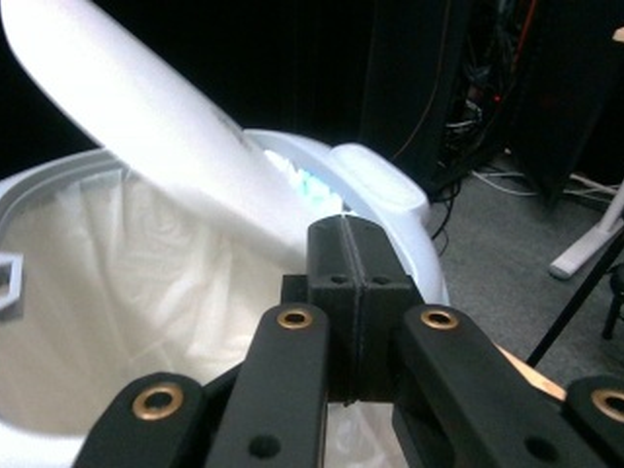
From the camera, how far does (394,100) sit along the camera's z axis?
1.385 m

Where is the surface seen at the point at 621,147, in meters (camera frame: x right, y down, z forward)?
(1.216, -0.342, 1.694)

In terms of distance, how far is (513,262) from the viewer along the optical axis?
150.5 centimetres

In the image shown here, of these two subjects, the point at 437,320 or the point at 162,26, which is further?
the point at 162,26

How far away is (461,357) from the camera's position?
0.063 m

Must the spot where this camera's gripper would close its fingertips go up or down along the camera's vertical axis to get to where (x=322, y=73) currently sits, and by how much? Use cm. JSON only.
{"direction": "up", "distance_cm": 55.2}

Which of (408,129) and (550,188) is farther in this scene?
(550,188)

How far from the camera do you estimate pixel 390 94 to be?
1.368m

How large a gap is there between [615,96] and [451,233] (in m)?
0.808

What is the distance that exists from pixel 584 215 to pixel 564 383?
2.899ft

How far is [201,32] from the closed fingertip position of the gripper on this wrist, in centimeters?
136.3

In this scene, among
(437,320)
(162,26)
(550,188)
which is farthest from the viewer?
(550,188)

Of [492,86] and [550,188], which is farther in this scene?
[492,86]

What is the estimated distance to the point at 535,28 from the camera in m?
1.681

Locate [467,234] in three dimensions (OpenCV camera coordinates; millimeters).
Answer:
(586, 4, 1625)

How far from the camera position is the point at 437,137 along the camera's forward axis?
1.522 metres

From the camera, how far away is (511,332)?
4.130 ft

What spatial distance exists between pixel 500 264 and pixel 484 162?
2.268 ft

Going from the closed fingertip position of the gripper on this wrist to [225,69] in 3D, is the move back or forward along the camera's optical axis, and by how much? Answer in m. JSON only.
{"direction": "forward", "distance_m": 1.258}

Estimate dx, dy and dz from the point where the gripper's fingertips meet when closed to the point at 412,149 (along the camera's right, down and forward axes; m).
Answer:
(0.356, -0.313, 1.430)

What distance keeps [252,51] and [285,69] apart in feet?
0.405

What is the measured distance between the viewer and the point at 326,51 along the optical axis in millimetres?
1389

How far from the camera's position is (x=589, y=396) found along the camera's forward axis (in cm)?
5.7

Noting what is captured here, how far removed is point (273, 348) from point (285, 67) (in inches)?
57.55

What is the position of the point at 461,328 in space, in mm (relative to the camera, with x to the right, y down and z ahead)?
(24, 15, 70)

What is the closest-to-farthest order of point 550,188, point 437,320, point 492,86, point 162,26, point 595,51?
point 437,320
point 162,26
point 595,51
point 550,188
point 492,86

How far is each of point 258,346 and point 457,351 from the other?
0.099ft
